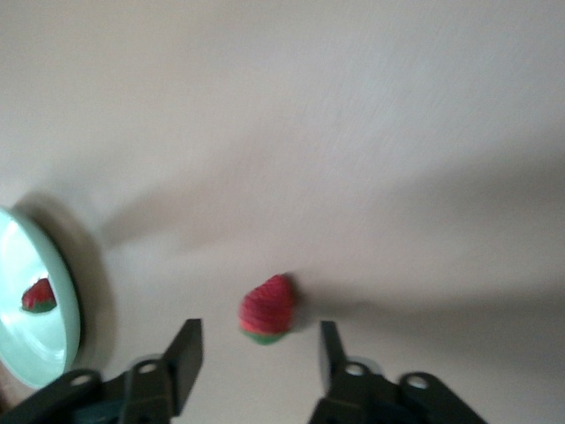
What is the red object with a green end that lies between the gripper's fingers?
It is a strawberry, possibly a toy one.
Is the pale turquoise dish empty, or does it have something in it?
It has something in it.
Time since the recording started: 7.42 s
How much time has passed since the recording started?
7.42 s
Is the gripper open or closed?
It is open.
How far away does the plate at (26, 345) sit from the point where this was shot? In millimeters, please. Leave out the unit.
381
